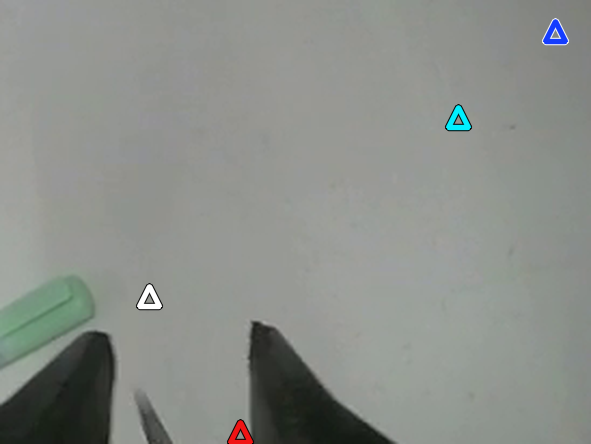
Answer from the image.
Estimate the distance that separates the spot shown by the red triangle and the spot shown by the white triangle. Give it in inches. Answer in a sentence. The estimated distance from the spot shown by the white triangle to the spot shown by the red triangle is 3.2 inches.
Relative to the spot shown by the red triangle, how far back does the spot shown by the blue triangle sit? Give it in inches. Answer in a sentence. From the viewpoint, the spot shown by the blue triangle is farther than the spot shown by the red triangle by approximately 3.2 inches.
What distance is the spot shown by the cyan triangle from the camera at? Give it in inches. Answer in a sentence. Seen from the camera, the spot shown by the cyan triangle lies at a depth of 15.5 inches.
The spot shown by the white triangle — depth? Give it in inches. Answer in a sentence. By my estimate, the spot shown by the white triangle is 14.8 inches from the camera.
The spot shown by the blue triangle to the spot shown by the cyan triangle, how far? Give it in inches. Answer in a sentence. The estimated distance from the spot shown by the cyan triangle to the spot shown by the blue triangle is 2.6 inches.
